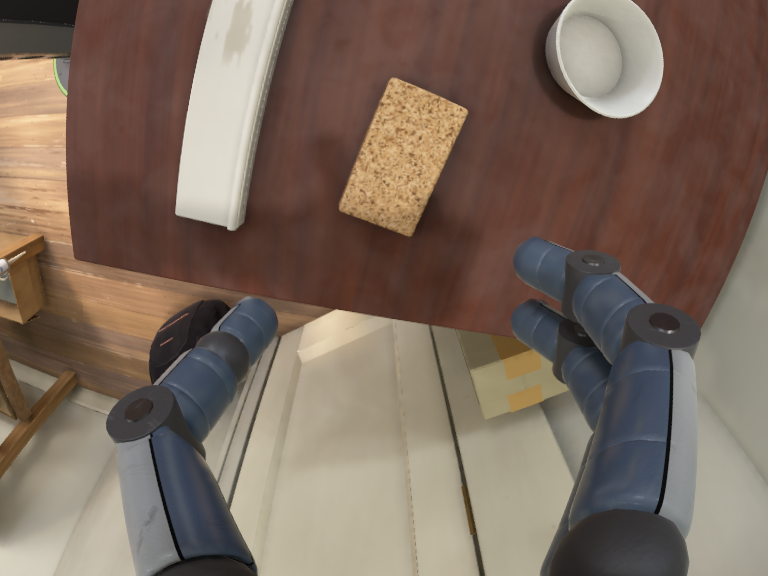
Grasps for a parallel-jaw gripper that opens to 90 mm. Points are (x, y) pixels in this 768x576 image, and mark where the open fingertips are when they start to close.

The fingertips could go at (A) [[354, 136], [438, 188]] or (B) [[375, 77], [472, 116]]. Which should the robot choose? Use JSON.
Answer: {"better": "A", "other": "off_balance"}

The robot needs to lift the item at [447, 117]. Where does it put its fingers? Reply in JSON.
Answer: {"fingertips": [[350, 136], [447, 175]]}

